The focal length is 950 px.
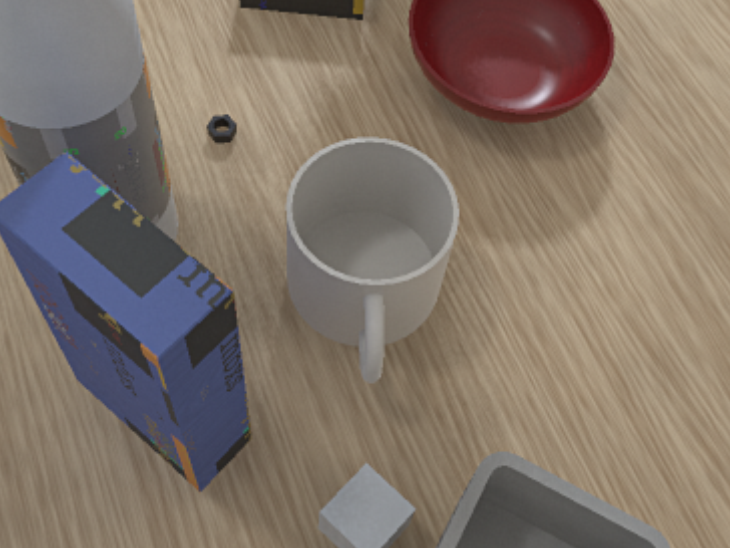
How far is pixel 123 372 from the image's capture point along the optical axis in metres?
0.414

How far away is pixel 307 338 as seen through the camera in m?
0.549

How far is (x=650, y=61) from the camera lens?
0.665 metres

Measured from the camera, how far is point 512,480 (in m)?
0.467

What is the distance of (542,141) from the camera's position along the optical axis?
2.051ft

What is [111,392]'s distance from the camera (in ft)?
1.560

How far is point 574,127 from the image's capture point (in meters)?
0.633

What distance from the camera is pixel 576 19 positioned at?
647 millimetres

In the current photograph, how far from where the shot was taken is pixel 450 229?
51.1 centimetres
